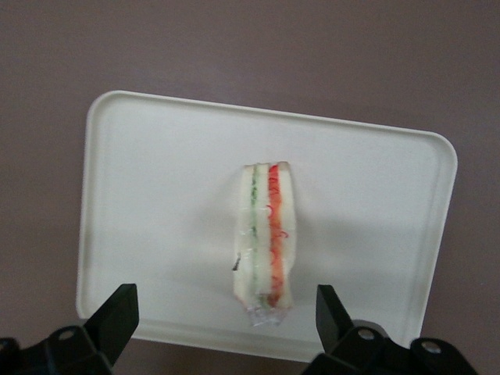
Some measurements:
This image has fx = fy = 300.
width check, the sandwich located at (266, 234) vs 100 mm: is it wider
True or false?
False.
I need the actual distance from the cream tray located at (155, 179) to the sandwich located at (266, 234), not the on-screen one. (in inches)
Approx. 5.4 in.
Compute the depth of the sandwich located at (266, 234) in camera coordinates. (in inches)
Approx. 10.4 in.
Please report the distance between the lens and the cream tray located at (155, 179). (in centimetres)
Approx. 32.1 cm.
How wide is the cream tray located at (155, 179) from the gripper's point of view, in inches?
Approx. 10.6 in.
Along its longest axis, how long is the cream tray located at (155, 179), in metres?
Approx. 0.385 m.
